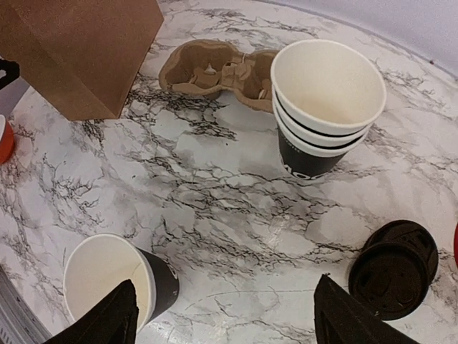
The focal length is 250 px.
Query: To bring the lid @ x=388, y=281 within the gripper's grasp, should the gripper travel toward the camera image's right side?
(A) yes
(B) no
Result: (A) yes
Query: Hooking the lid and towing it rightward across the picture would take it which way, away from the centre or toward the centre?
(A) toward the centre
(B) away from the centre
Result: (B) away from the centre
